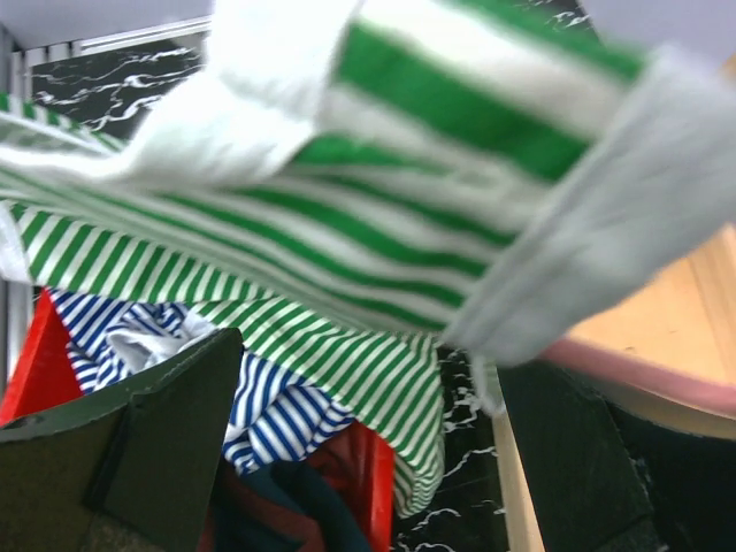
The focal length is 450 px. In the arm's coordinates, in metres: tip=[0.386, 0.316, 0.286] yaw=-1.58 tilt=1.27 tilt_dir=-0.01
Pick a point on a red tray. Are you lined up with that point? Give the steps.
Red tray: at (44, 384)
Going straight down, the gripper lands at: (365, 404)
Offset right in the picture ≈ -0.254 m
Offset up in the picture ≈ 0.022 m
Picture right, in the arm's axes = (cos(yaw), sin(yaw)) = (cos(-1.58), sin(-1.58)) = (-0.009, -1.000)
Picture up, in the arm's axes = (-sin(yaw), cos(yaw)) = (1.000, -0.009)
Move = offset right × picture right + offset up × picture up = -0.254 × (-0.009, -1.000) + 0.022 × (1.000, -0.009) = (0.024, 0.254) m
Target = tip + move = (0.386, 0.316) + (0.024, 0.254) = (0.410, 0.570) m
Length of the move = √(0.024² + 0.254²) = 0.255 m
Lined up (within 0.02 m)? 0.255 ≥ 0.02, so no
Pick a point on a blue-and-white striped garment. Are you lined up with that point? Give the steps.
Blue-and-white striped garment: at (282, 416)
Going straight down, the gripper lands at: (365, 404)
Offset right in the picture ≈ -0.054 m
Offset up in the picture ≈ -0.008 m
Picture right, in the arm's axes = (cos(yaw), sin(yaw)) = (cos(-1.58), sin(-1.58)) = (-0.009, -1.000)
Picture up, in the arm's axes = (-sin(yaw), cos(yaw)) = (1.000, -0.009)
Move = offset right × picture right + offset up × picture up = -0.054 × (-0.009, -1.000) + (-0.008) × (1.000, -0.009) = (-0.008, 0.054) m
Target = tip + move = (0.386, 0.316) + (-0.008, 0.054) = (0.378, 0.370) m
Length of the move = √((-0.008)² + 0.054²) = 0.055 m
Lined up (within 0.02 m)? 0.055 ≥ 0.02, so no
